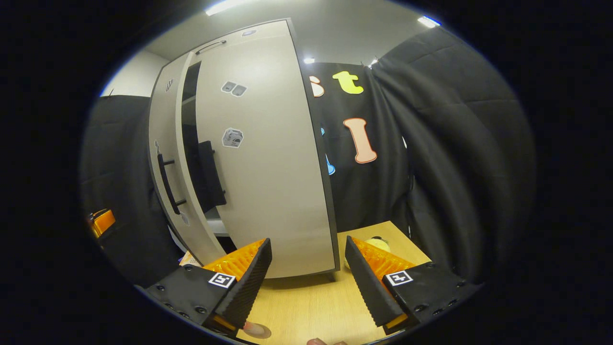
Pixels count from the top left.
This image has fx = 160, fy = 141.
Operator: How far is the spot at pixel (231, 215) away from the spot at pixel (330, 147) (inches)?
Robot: It comes to 24.9 inches.
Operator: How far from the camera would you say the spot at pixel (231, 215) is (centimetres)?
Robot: Approximately 29.3 centimetres.
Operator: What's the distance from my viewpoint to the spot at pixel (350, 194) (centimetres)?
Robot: Looks like 82.1 centimetres.
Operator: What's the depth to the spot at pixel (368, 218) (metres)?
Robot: Its depth is about 0.860 metres.
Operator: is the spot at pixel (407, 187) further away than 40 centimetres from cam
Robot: yep
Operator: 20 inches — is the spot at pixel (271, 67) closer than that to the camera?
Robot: yep
